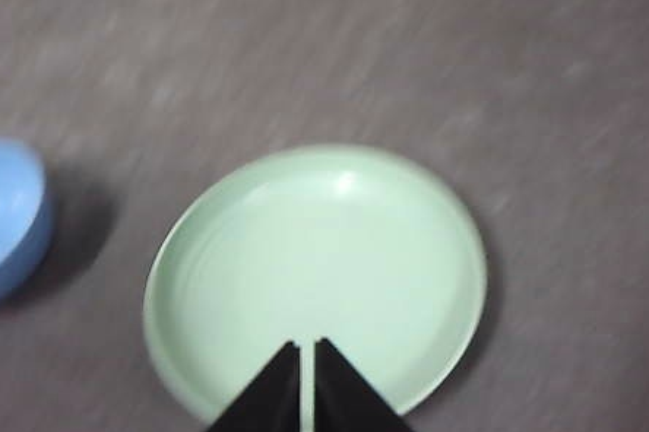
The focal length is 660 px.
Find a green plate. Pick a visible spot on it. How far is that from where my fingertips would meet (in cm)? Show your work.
Where the fingertips would meet: at (309, 361), depth ≈ 12.3 cm
Green plate: at (339, 243), depth ≈ 42.5 cm
Ahead = object depth - fingertip depth = 42.5 - 12.3 = 30.2 cm
Right of the fingertips ≈ 2.2 cm
Down from the fingertips ≈ -0.4 cm
Distance = √(ahead² + right² + down²) = √(30.2² + 2.2² + (-0.4)²) = 30.3 cm
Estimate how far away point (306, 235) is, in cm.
43.4
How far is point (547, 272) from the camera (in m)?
0.39
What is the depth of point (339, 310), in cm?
39.6
